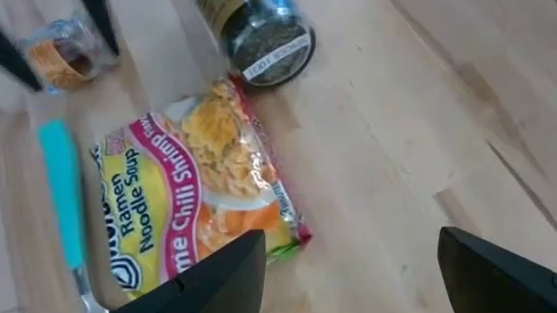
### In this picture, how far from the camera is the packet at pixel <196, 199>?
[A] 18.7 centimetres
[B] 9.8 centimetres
A

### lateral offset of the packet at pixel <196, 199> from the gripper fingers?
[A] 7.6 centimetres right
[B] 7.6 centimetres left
B

